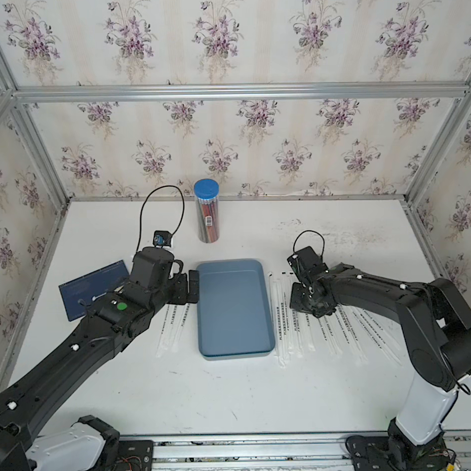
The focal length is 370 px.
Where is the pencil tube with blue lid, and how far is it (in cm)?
(207, 191), 97.8 cm
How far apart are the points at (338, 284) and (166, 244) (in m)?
0.334
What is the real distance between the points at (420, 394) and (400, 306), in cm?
17.7
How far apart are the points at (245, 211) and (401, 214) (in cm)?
51.5
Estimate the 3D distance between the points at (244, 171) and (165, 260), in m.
0.658
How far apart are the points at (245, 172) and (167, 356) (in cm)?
62.3
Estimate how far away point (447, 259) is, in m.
1.113
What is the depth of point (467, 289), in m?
1.033
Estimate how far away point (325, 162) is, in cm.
118.8
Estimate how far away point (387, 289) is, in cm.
57.9
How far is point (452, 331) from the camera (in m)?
0.515
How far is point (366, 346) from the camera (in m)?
0.909
